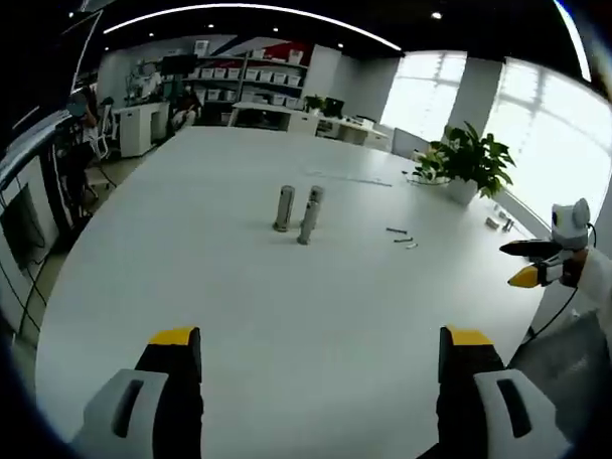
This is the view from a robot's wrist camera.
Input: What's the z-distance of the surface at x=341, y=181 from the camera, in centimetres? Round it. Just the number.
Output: 55
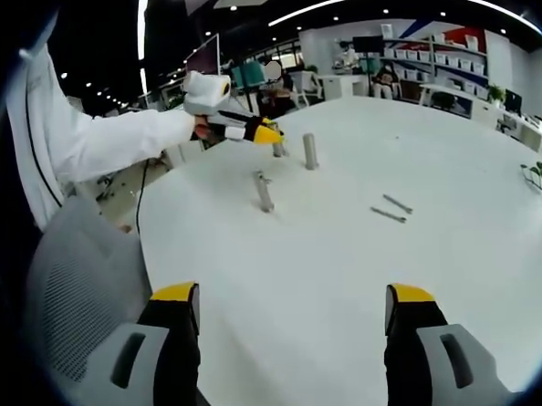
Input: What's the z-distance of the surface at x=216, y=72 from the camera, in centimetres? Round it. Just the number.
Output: 60
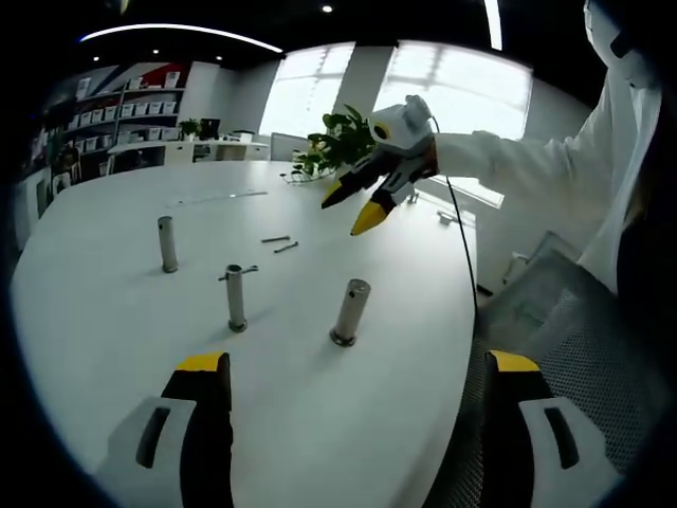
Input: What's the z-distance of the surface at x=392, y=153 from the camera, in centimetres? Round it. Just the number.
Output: 29
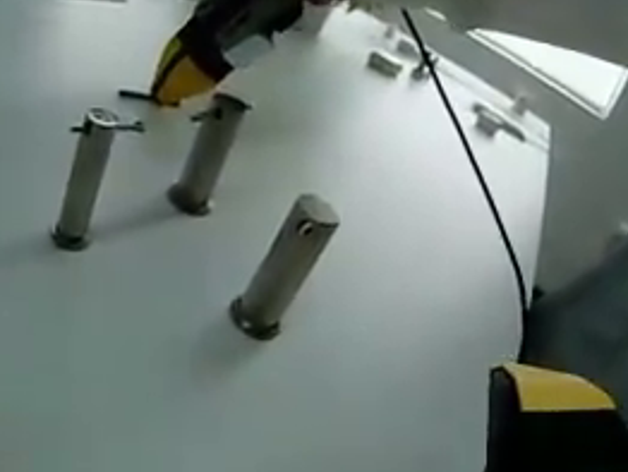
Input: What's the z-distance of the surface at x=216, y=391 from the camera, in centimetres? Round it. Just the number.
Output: 19
